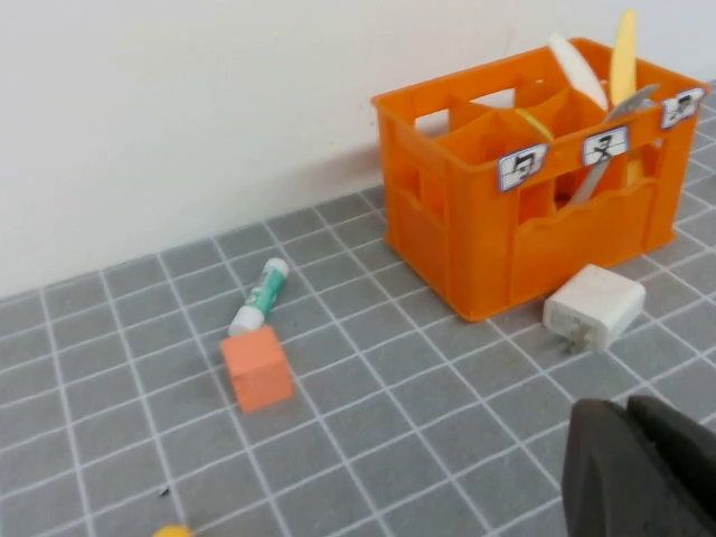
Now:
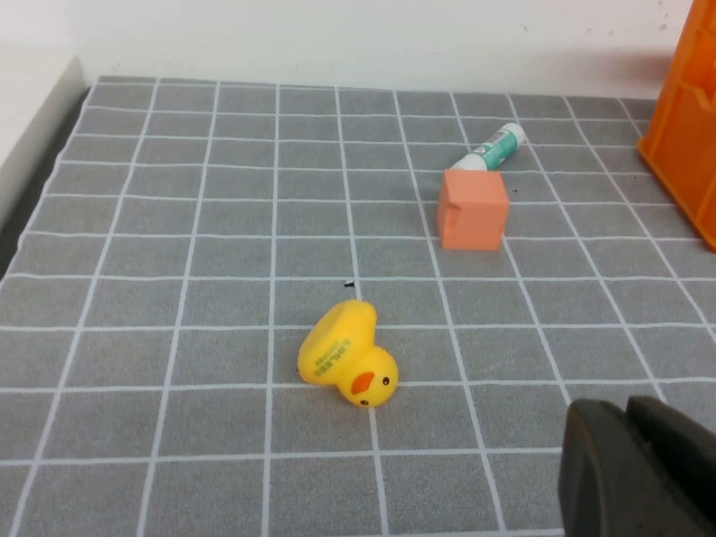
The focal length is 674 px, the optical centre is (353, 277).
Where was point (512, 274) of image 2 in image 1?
[312, 415]
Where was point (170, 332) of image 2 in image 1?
out of view
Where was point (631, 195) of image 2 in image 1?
[392, 289]
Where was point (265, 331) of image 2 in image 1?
out of view
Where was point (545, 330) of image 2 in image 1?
[353, 464]
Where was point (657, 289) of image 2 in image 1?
[434, 380]
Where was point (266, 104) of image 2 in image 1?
[34, 315]
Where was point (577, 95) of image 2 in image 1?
[324, 201]
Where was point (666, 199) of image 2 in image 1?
[420, 283]
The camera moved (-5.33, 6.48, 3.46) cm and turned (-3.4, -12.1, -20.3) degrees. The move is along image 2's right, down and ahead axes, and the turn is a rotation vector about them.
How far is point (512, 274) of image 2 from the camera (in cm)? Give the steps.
Same point in image 1: (312, 415)
Lens distortion: small
Without the rotation = (312, 415) rotated by (3.4, 12.1, 20.3) degrees = (414, 377)
Disparity in y = 377 - 274 = 103 px
Pixels from centre = 377 - 277 = 100 px
Depth = (focal length · move down - pixels from centre · move ahead) / disparity = (674 · 6.48 - 100 · 3.46) / 103 = (4367.52 - 346) / 103 = 4021.52 / 103 = 39.0 cm
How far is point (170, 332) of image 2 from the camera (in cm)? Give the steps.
Same point in image 1: out of view, so can't triangulate
Depth ≈ 33.6 cm
